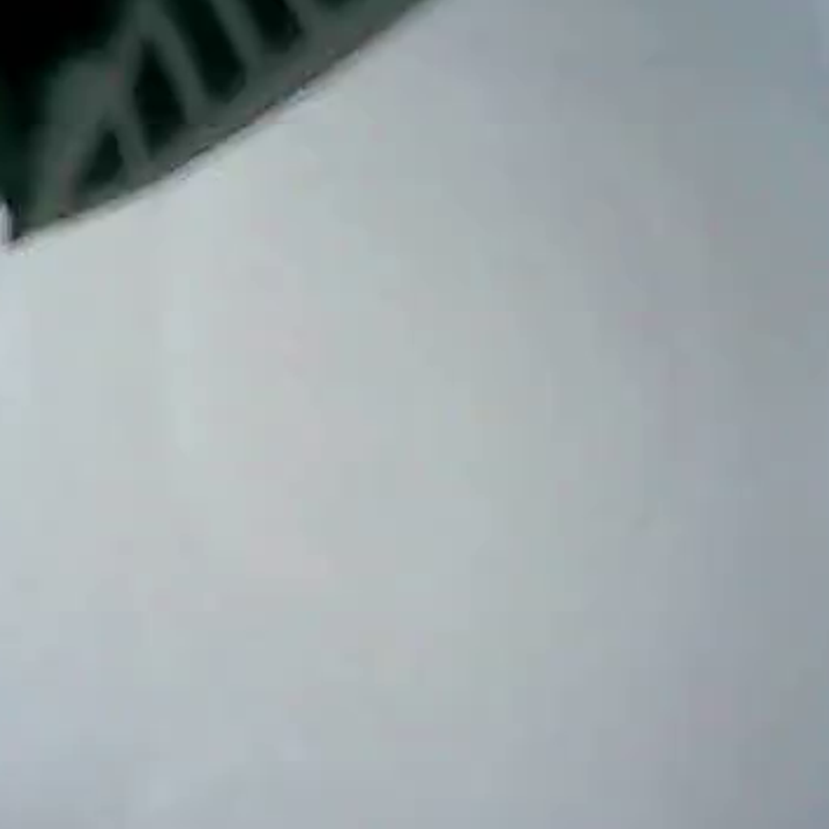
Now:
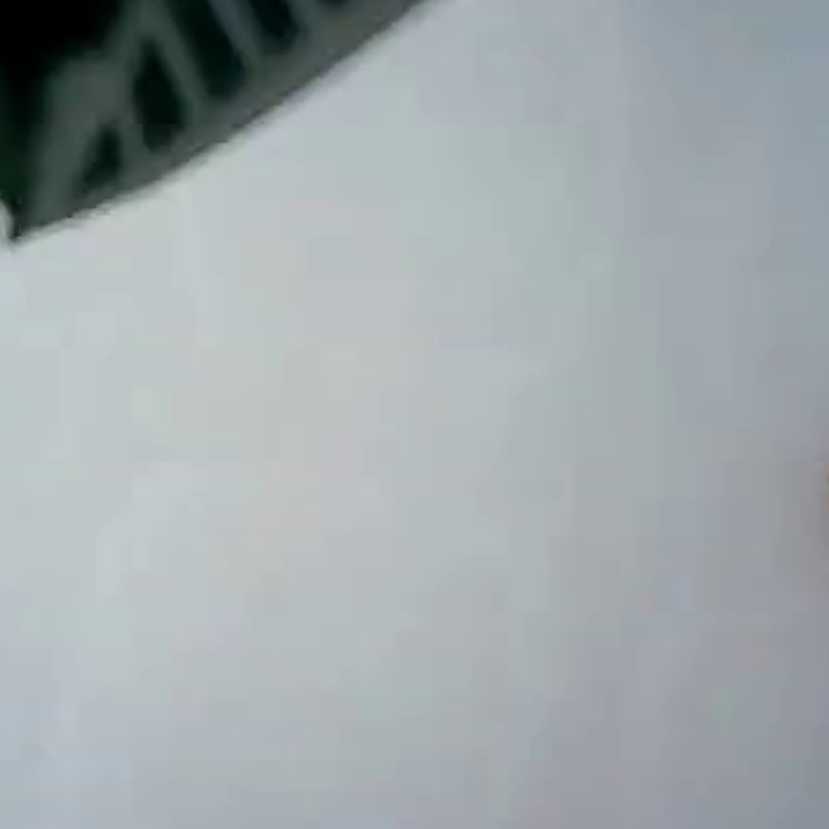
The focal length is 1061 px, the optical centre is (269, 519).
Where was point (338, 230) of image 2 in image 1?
out of view
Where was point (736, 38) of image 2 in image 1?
out of view
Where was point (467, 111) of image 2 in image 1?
out of view
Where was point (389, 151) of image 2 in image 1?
out of view
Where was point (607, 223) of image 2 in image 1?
out of view
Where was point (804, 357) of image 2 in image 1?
out of view
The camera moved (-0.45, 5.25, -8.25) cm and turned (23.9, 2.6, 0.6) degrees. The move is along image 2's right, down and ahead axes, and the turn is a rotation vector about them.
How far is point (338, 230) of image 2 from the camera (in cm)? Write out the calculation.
Same point in image 1: out of view, so can't triangulate
Estimated depth: about 27.3 cm
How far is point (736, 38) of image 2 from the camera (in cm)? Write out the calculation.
Same point in image 1: out of view, so can't triangulate
Estimated depth: about 27.0 cm
